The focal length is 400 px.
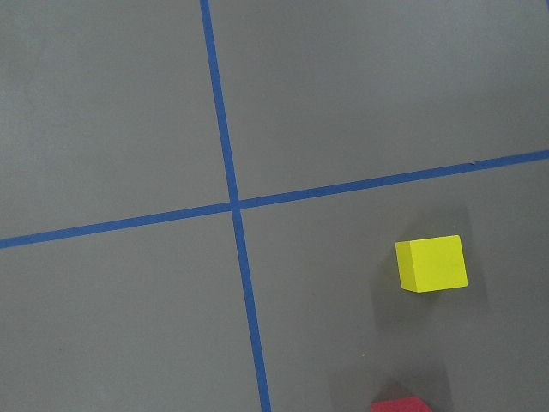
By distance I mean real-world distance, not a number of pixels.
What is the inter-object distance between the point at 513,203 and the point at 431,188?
90 mm

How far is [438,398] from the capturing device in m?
0.414

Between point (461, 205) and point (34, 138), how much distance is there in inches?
18.91

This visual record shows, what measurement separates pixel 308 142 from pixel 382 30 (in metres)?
0.156

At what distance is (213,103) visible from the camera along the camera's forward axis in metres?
0.450

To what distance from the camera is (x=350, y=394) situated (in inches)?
16.35

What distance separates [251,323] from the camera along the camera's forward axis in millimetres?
424

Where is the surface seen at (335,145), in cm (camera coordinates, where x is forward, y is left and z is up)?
(44.3, -6.8, 6.9)

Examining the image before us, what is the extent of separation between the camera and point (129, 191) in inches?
17.34

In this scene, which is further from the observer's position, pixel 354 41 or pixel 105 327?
pixel 354 41

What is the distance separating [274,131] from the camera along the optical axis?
44.6cm

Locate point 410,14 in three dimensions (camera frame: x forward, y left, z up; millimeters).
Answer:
(458, -157, 223)

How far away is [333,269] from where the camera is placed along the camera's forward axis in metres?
0.429

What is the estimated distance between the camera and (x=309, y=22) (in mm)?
458

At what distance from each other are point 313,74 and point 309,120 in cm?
5.4

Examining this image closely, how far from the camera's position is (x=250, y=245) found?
0.433 meters

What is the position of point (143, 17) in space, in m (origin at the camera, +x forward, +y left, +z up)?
(0.461, 0.152, 0.221)

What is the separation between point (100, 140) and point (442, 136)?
1.252 ft

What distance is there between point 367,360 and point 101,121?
1.285ft
